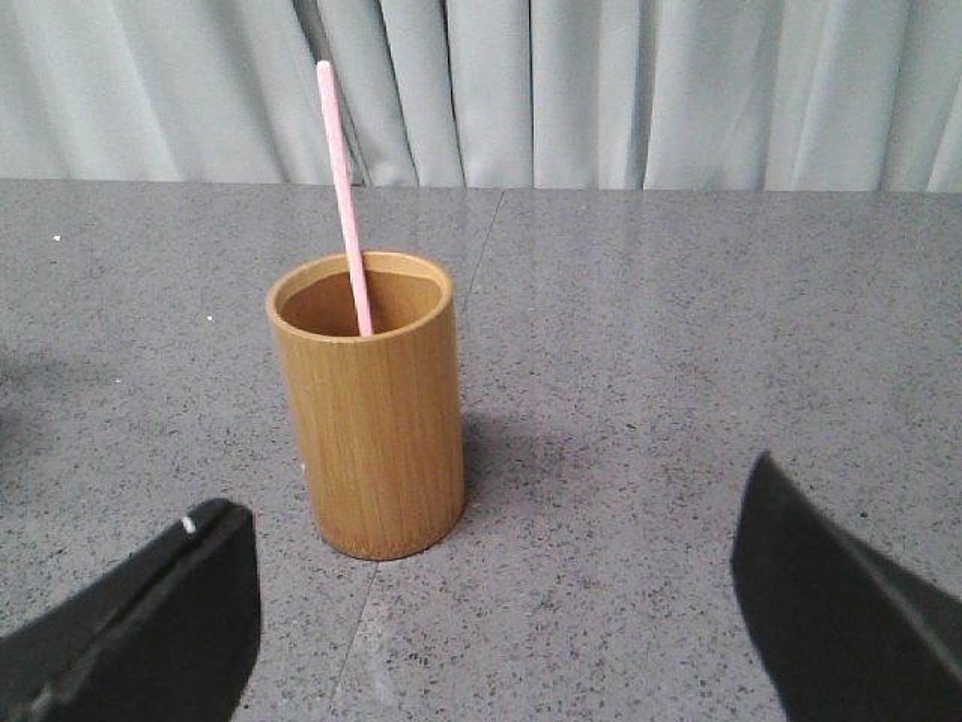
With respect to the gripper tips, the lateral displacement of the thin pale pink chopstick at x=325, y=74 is 7 centimeters left.
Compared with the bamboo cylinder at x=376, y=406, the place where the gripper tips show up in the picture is lower.
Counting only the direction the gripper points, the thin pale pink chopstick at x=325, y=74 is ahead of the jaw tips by 24 centimeters.
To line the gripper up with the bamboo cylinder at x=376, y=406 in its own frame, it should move 5 centimeters left and 6 centimeters down.
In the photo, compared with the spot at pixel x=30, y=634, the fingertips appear higher.
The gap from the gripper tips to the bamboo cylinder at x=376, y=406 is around 20 centimeters.
